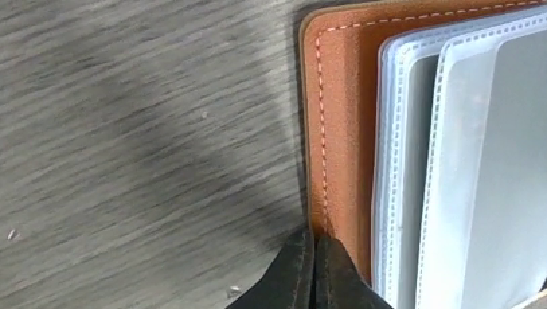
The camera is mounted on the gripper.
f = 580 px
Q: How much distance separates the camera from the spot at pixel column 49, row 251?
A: 13.2 centimeters
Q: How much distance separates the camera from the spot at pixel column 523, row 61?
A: 13.2 centimeters
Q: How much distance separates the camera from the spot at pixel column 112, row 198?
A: 13.0 centimeters
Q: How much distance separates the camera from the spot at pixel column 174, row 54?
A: 11.9 centimeters
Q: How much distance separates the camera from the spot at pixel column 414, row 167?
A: 13.8 centimeters
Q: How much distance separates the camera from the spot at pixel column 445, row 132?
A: 13.4 centimeters
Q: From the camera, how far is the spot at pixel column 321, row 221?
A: 14.5 centimeters
